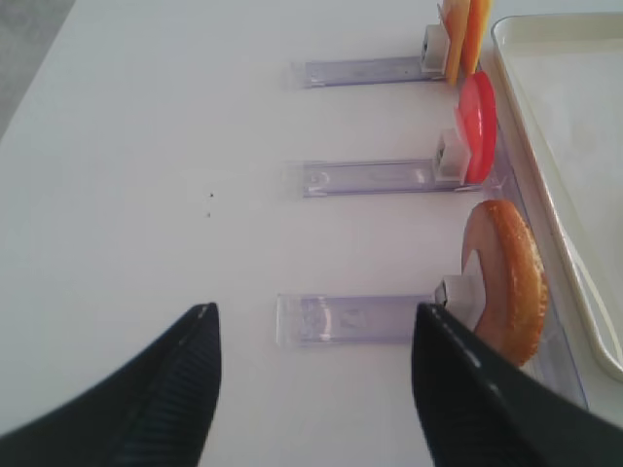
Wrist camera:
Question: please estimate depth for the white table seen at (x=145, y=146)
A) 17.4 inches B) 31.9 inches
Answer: A

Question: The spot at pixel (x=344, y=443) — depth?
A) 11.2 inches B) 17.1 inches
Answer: A

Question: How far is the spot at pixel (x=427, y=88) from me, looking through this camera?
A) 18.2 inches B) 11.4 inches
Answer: A

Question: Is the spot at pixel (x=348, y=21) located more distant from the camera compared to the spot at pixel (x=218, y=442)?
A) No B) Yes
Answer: B

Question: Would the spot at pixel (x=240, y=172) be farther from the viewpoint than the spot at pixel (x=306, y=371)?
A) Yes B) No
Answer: A

